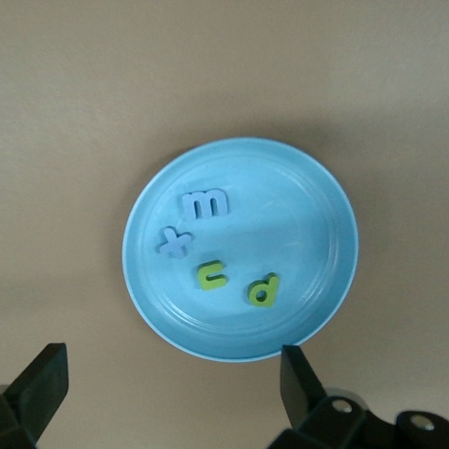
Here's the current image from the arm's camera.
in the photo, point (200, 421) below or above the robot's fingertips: Below.
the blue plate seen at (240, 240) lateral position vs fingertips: Right: 5 centimeters.
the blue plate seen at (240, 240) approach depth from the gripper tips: 16 centimeters.
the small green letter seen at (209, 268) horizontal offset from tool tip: Right: 2 centimeters.
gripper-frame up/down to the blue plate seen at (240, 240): Up: 4 centimeters.
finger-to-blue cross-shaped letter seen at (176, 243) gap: 16 centimeters.
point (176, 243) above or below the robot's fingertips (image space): Above.
